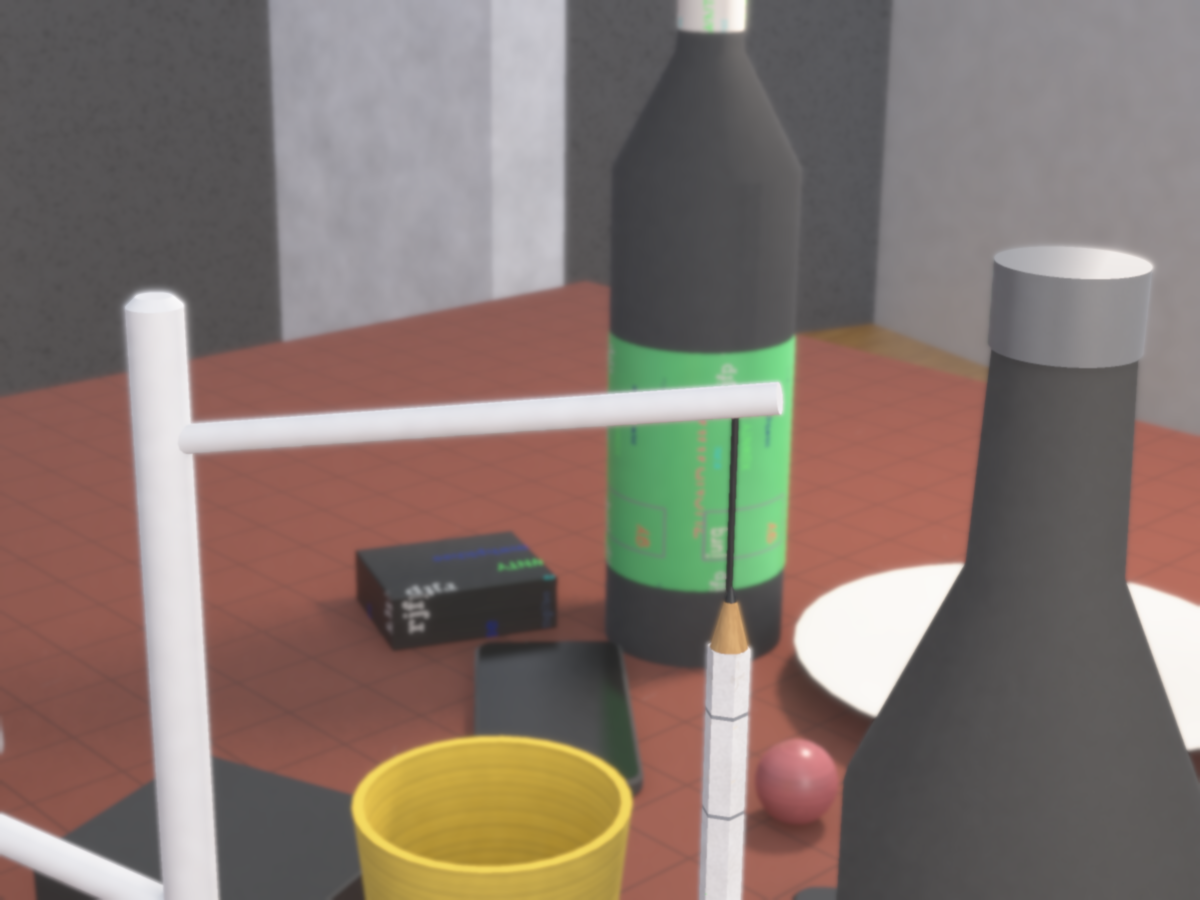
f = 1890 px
Work out how far the ball near (796,782) is from point (1087,195). 136.9 inches
So how far away from us is the box near (455,590) in this picture? 36.2 inches
How far into the scene is the ball near (796,782), counting from the camera? 29.3 inches
What is the depth value of the phone near (560,699)? 33.5 inches
From this vantage point, how far off is the bottle near (700,329)? 33.5 inches
